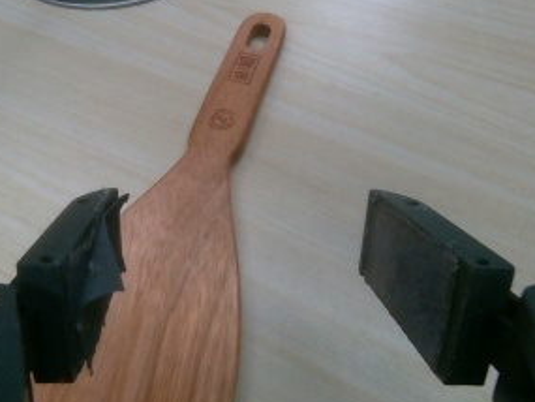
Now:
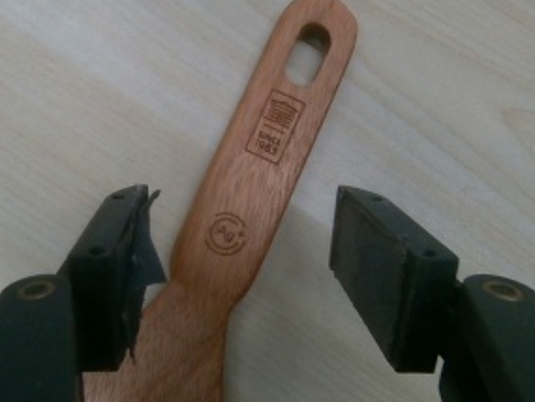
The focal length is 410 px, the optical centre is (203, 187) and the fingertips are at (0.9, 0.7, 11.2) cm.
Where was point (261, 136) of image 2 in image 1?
[237, 72]
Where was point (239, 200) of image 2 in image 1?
[228, 102]
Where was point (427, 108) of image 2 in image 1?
[339, 59]
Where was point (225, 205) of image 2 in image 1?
[219, 105]
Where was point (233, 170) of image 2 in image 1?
[221, 89]
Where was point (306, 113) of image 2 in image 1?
[262, 60]
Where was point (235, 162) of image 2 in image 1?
[222, 85]
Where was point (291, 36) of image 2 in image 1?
[247, 30]
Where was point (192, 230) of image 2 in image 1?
[200, 121]
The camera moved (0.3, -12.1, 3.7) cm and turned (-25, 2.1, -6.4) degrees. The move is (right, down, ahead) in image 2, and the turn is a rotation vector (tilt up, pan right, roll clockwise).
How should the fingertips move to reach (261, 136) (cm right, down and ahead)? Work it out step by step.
Same point in image 1: (237, 72)
Lens distortion: small
Corrected for the turn = (237, 72) rotated by (25, -2.1, 6.4) degrees = (256, -158)
Parallax in y = -158 - 136 = -294 px
Pixels from centre = -158 - 187 = -345 px
Depth = (focal length × move down - pixels from centre × move ahead) / parallax = (410 × (-12.1) - (-345) × 3.7) / (-294) = (-4961 - (-1276.5)) / (-294) = -3684.5 / (-294) = 12.5 cm
Right of the camera = (x - centre x) × depth / focal length = (261 - 203) × 12.5 / 410 = 1.8 cm
Down from the camera = (y - centre y) × depth / focal length = (136 - 187) × 12.5 / 410 = -1.6 cm
From the fingertips = (right, down, depth) - fingertips = (1.8, -1.6, 12.5) - (0.9, 0.7, 11.2) = (0.9, -2.3, 1.3) cm
Between the fingers? no
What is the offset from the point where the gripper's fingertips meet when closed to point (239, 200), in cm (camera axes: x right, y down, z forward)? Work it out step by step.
Same point in image 1: (228, 102)
Lens distortion: small
Corrected for the turn = (228, 102) rotated by (25, -2.1, 6.4) degrees = (239, -114)
Parallax in y = -114 - 200 = -314 px
Pixels from centre = -114 - 187 = -301 px
Depth = (focal length × move down - pixels from centre × move ahead) / parallax = (410 × (-12.1) - (-301) × 3.7) / (-314) = (-4961 - (-1113.7)) / (-314) = -3847.3 / (-314) = 12.3 cm
Right of the camera = (x - centre x) × depth / focal length = (239 - 203) × 12.3 / 410 = 1.1 cm
Down from the camera = (y - centre y) × depth / focal length = (200 - 187) × 12.3 / 410 = 0.4 cm
From the fingertips = (right, down, depth) - fingertips = (1.1, 0.4, 12.3) - (0.9, 0.7, 11.2) = (0.2, -0.3, 1.1) cm
Between the fingers? maybe
